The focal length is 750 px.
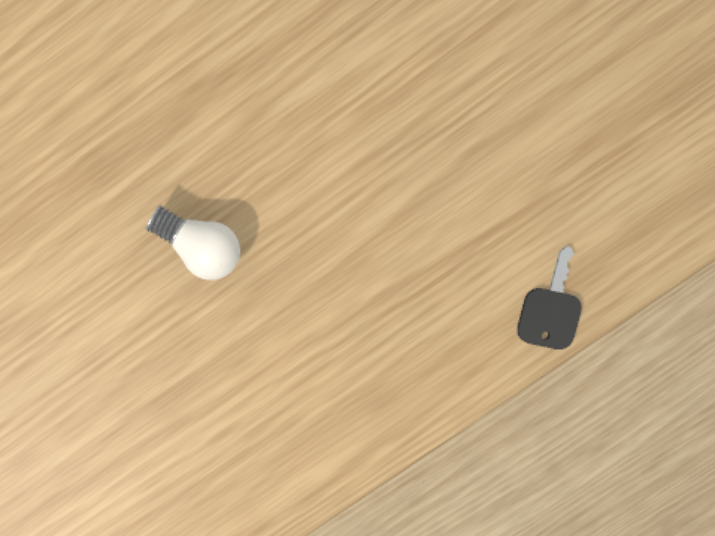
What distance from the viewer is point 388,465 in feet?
1.227

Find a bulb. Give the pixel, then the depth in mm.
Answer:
(197,244), 327 mm

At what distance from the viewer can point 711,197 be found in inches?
14.82

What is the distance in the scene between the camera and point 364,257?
36.1 centimetres

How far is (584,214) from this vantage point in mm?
371

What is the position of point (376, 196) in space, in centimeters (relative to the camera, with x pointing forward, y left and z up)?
(35.9, -0.8, 3.4)

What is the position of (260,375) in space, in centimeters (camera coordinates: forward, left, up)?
(36.2, 4.8, -5.3)

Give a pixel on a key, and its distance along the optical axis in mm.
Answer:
(551, 311), 371 mm

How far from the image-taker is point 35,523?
1.172ft

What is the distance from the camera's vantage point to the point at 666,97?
36.9cm

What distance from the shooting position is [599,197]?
14.59 inches

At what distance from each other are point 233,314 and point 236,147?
0.260ft

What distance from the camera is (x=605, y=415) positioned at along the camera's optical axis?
1.270 m
